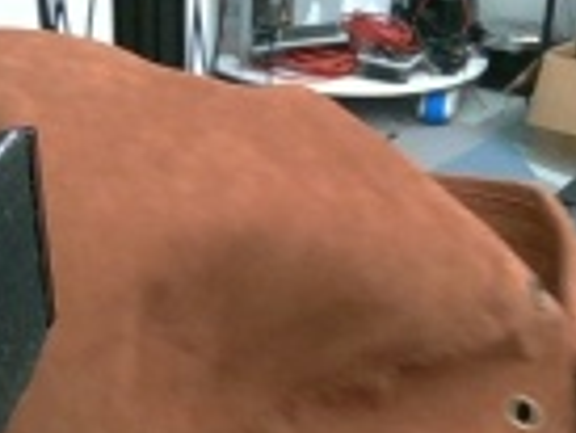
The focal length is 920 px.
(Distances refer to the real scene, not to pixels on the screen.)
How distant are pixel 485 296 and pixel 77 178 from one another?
0.293 feet

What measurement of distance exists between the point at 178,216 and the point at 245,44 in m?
2.830

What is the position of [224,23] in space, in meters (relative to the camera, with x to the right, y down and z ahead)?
(-0.205, -0.630, 2.933)

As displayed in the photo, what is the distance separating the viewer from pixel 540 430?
0.664 feet

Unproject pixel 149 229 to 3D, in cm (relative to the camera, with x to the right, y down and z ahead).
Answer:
(-2.2, 0.2, 14.8)

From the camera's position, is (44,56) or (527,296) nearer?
(44,56)

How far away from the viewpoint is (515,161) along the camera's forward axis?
2.629 meters

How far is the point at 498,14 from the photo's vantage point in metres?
3.330

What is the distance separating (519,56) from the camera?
3144mm

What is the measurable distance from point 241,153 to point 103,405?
53 millimetres

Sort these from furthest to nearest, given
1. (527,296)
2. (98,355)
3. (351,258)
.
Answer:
(527,296) → (351,258) → (98,355)

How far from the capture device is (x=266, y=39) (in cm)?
292.9

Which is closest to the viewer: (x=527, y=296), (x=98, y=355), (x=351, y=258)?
(x=98, y=355)

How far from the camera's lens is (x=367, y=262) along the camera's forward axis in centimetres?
17.1

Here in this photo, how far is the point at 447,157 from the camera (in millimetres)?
2651

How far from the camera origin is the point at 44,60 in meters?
0.172

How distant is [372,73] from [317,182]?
2.753 metres

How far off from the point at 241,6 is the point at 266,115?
282.6 cm

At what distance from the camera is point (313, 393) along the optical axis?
0.179m

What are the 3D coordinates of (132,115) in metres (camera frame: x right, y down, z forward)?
(-0.028, -0.018, 0.164)

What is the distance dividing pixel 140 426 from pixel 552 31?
10.625ft

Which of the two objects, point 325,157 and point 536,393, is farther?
point 536,393
